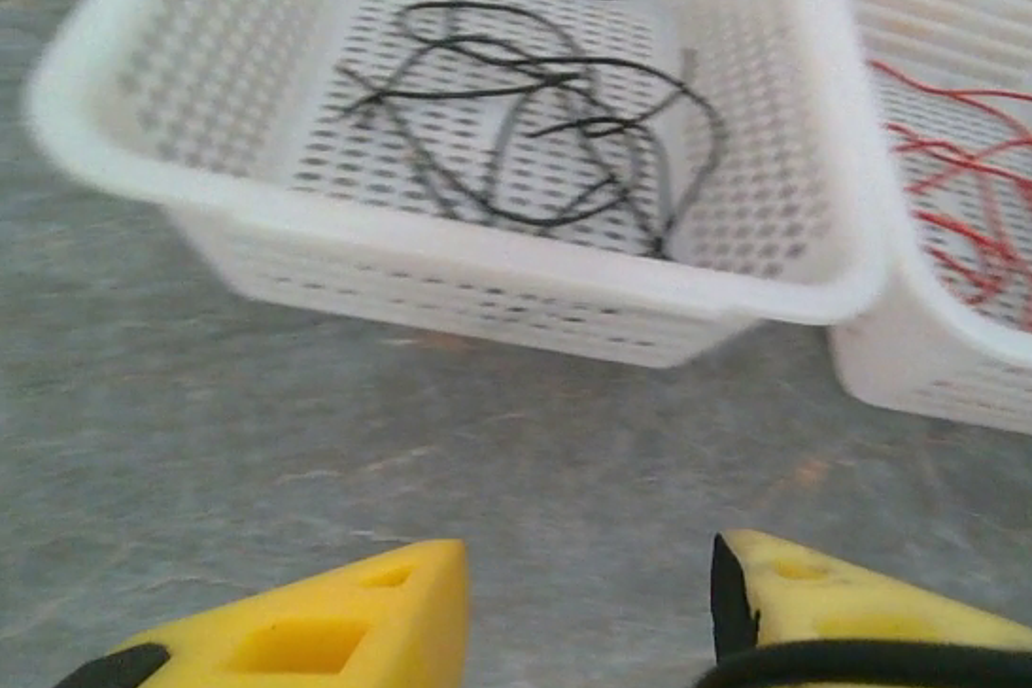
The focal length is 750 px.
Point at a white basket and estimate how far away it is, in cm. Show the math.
Position in the image: (189, 87)
Opposite edges: (29, 103), (823, 103)
Span in the image = 823 - 29 = 794 px
Actual span ≈ 26.9 cm
Distance = focal length * actual span / span in the image = 750 * 26.9 / 794 = 25.4 cm
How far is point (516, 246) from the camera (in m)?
0.210
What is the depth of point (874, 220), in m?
0.257
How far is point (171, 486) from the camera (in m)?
0.250
